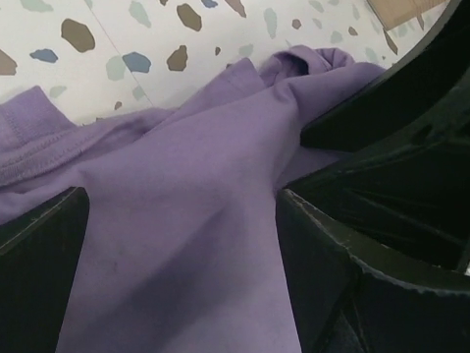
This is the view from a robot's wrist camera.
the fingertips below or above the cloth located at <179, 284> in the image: above
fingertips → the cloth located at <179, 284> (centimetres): 4.2
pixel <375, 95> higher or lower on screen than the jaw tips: higher
